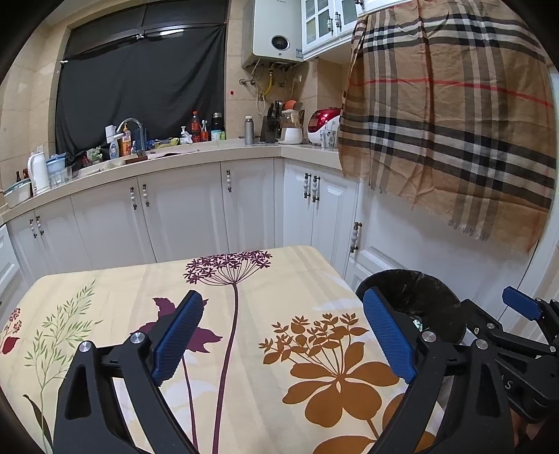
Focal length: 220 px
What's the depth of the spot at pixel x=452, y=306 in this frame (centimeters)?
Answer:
36.3 centimeters
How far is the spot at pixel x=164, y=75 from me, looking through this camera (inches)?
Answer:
43.0 inches
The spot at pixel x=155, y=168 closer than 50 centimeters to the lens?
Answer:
no
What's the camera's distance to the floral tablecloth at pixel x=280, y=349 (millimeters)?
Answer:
230 millimeters
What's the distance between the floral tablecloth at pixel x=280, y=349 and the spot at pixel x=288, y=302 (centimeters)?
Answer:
8.5 centimeters
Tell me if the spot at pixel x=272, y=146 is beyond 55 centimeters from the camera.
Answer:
yes
